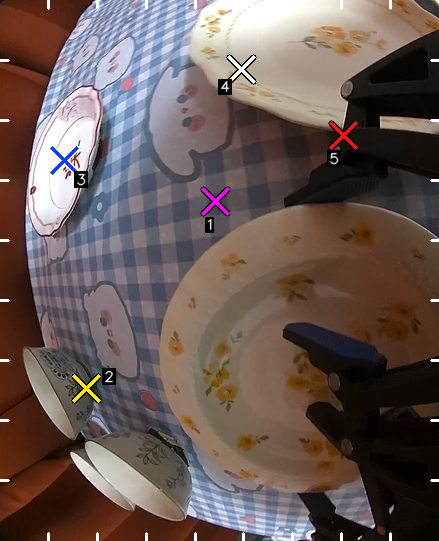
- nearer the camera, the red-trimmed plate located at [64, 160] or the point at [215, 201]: point at [215, 201]
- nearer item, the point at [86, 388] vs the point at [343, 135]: point at [343, 135]
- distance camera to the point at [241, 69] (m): 0.122
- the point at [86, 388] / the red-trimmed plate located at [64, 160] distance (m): 0.274
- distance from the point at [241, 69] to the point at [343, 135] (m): 0.119
